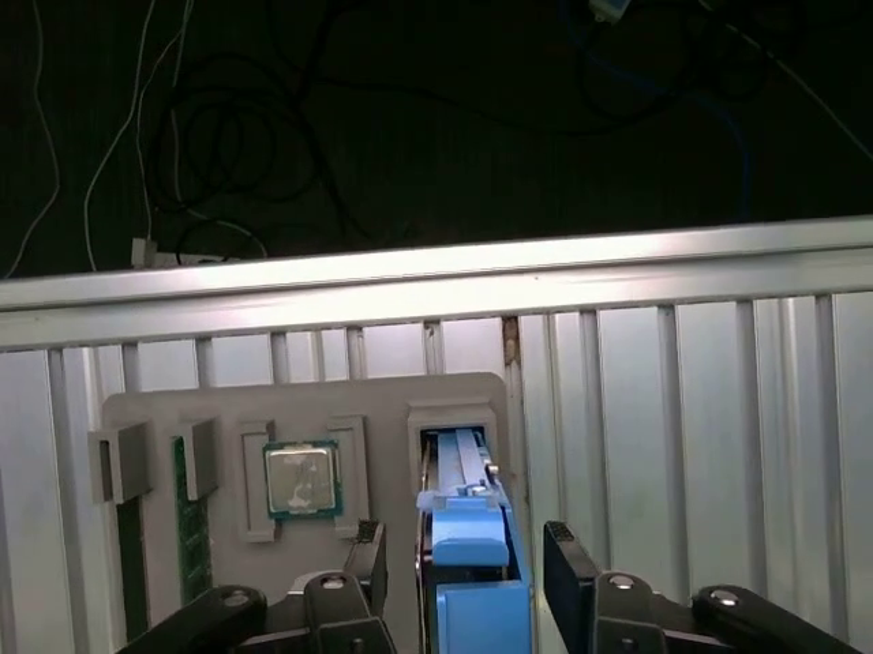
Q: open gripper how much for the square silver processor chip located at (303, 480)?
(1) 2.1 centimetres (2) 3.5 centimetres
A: (2) 3.5 centimetres
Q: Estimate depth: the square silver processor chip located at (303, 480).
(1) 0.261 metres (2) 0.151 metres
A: (1) 0.261 metres
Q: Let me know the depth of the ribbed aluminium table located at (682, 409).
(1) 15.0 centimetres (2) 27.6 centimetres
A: (2) 27.6 centimetres
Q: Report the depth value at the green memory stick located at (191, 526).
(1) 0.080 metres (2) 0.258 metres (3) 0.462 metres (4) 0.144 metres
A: (2) 0.258 metres
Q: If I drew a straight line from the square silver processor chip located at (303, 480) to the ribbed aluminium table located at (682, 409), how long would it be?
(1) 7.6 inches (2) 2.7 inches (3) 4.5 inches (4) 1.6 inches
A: (1) 7.6 inches
